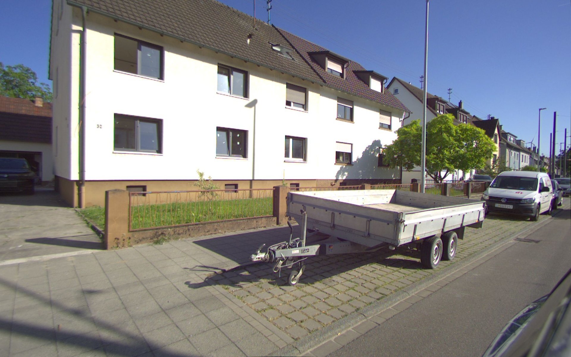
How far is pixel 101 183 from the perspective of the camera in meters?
10.1

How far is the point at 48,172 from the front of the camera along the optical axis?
19317 mm

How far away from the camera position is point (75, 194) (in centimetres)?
964

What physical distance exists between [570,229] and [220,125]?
41.4 ft

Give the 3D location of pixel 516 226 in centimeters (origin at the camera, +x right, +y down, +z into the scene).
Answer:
(715, 152, 900)

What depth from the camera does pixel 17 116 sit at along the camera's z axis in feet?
62.7

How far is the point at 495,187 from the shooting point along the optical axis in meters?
11.7

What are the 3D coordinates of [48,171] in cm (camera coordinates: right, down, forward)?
(-1523, -25, 1931)

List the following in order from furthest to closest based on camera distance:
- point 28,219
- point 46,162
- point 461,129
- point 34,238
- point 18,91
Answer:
1. point 18,91
2. point 46,162
3. point 461,129
4. point 28,219
5. point 34,238

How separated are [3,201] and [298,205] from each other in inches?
462

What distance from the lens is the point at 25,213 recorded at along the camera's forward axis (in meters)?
8.30

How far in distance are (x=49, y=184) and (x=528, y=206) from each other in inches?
984

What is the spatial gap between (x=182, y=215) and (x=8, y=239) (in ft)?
10.7

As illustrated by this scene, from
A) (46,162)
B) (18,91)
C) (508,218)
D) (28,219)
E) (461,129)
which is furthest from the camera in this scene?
(18,91)

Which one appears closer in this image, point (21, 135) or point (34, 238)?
point (34, 238)

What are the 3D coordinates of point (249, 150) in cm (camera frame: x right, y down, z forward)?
(-152, -113, 1398)

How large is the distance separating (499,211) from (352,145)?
29.8ft

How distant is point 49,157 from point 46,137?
1.29 m

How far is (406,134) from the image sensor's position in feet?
64.1

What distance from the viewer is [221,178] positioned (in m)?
13.1

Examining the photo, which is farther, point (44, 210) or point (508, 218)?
point (508, 218)

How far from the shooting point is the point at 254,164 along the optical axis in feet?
46.5

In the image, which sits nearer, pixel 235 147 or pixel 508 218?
pixel 508 218
